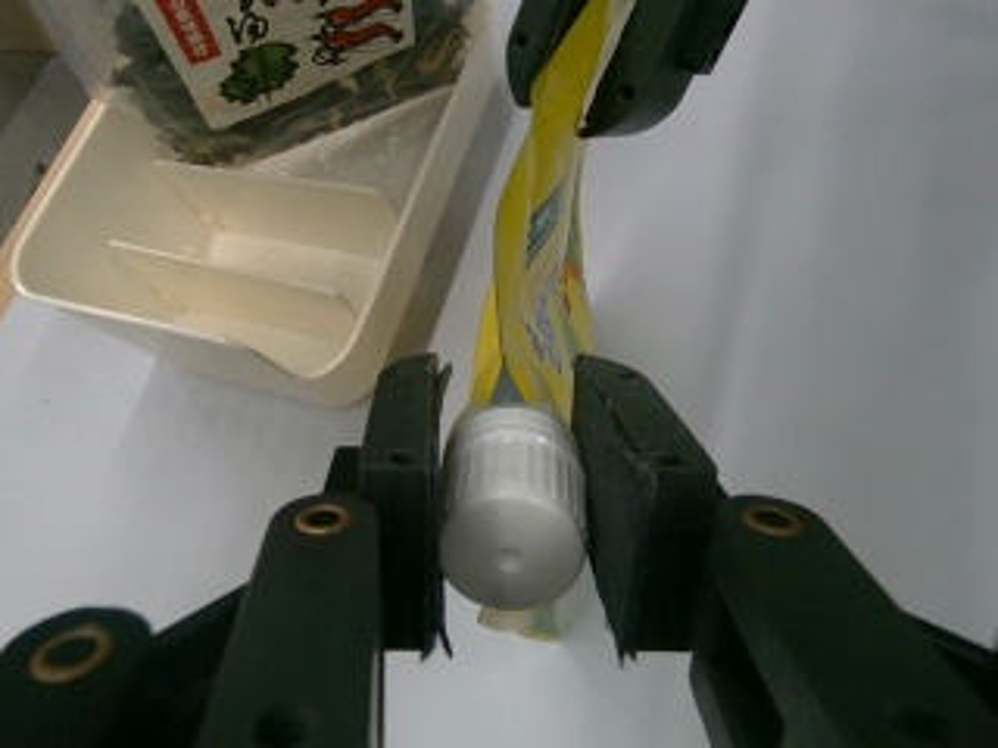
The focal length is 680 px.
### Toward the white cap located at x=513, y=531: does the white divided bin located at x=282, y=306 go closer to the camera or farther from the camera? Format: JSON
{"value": "closer"}

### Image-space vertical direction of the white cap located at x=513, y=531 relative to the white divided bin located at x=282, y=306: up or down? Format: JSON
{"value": "down"}

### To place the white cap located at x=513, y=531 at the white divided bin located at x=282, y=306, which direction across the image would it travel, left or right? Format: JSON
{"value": "left"}

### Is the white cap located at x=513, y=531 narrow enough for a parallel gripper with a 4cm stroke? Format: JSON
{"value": true}

